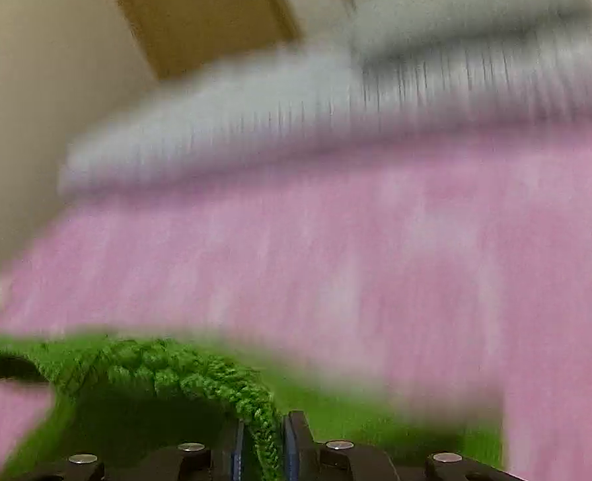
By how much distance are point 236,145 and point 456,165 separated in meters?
0.37

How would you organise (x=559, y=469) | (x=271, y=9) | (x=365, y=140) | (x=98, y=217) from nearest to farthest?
(x=559, y=469) < (x=365, y=140) < (x=98, y=217) < (x=271, y=9)

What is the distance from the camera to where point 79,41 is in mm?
1960

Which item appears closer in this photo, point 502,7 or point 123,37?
point 502,7

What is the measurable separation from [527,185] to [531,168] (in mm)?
31

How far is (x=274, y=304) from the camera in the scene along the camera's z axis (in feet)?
1.40

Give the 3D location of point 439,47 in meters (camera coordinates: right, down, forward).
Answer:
(0.183, -0.250, 0.580)

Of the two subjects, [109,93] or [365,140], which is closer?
[365,140]

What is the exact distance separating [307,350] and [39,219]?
1773mm

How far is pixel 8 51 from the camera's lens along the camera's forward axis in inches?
66.32

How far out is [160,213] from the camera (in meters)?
0.75

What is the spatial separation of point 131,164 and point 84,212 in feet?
0.55

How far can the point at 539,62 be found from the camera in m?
0.49

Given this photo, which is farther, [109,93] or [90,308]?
[109,93]

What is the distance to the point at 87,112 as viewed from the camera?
198.2 cm

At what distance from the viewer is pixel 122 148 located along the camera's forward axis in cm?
87.8

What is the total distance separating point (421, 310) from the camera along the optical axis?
0.35 m

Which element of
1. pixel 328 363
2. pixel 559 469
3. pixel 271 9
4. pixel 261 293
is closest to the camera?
pixel 559 469

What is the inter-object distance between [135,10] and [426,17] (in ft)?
6.57

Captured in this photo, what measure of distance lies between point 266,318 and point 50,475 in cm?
34.2

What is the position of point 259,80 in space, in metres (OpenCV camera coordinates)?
(-0.055, -0.259, 0.763)

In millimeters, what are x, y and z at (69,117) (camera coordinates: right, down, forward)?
(-951, -550, 1906)

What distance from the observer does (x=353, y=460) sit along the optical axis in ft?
0.28
